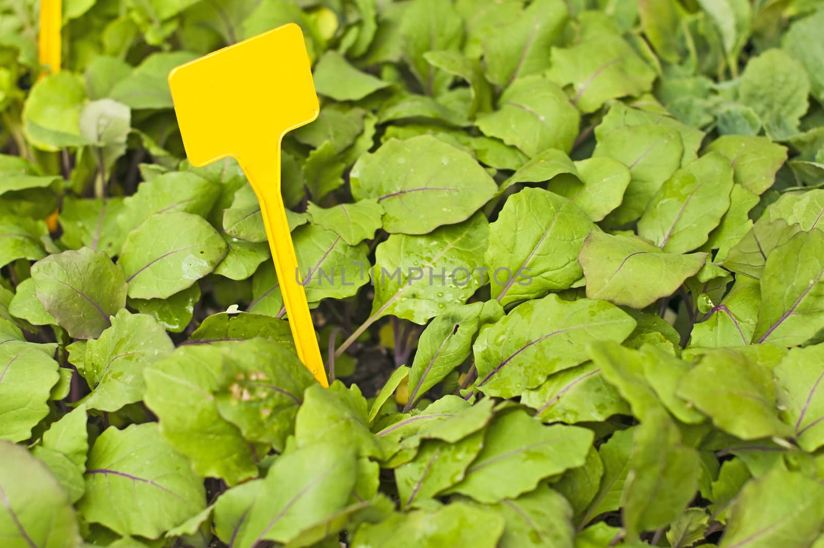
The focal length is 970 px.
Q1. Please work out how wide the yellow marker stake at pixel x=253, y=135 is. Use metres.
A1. Roughly 0.050 m.

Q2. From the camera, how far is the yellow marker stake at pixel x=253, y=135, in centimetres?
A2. 36.6 cm, roughly.

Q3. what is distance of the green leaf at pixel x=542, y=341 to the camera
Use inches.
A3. Approximately 14.5 in.

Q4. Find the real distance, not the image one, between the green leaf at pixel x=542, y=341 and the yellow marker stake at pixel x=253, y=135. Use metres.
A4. Approximately 0.134 m.

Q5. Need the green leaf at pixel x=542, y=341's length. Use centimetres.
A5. That's around 5.8 cm.

